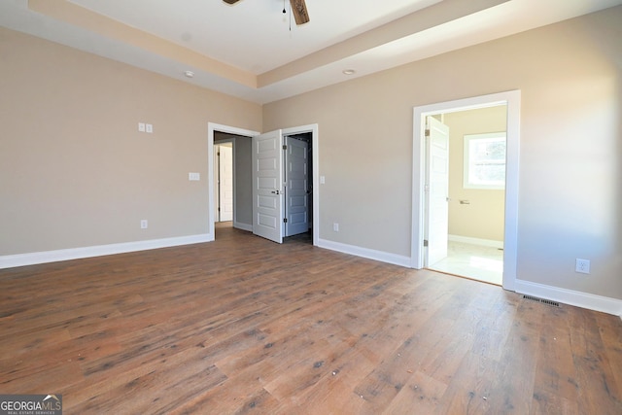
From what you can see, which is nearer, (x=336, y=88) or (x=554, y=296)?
(x=554, y=296)

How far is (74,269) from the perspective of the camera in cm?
330

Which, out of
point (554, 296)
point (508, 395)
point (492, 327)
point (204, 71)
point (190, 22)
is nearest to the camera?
point (508, 395)

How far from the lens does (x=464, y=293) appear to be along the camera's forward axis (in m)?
2.79

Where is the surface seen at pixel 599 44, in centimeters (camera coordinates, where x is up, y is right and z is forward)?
(145, 257, 243)

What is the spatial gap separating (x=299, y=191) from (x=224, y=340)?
170 inches

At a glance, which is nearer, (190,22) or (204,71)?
(190,22)

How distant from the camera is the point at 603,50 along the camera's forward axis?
94.9 inches

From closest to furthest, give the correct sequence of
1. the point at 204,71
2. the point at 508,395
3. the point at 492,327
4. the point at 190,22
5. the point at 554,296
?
1. the point at 508,395
2. the point at 492,327
3. the point at 554,296
4. the point at 190,22
5. the point at 204,71

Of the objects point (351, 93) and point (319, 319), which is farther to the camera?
point (351, 93)

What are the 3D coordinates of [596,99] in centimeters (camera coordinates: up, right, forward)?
(97, 256, 244)

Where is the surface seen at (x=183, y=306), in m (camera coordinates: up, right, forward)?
(-0.88, -1.13, 2.41)

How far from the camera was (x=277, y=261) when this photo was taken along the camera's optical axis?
3846 millimetres

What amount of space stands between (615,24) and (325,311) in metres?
3.54

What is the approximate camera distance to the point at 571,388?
150cm

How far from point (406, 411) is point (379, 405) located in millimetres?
129

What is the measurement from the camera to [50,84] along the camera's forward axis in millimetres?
3451

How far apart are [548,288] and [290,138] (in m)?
4.62

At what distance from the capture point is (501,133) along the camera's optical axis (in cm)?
495

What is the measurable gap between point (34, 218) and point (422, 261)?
4.98 metres

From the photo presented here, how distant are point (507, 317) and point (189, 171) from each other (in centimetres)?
483

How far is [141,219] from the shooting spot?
14.1ft

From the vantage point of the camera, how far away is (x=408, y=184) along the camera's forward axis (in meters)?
3.65
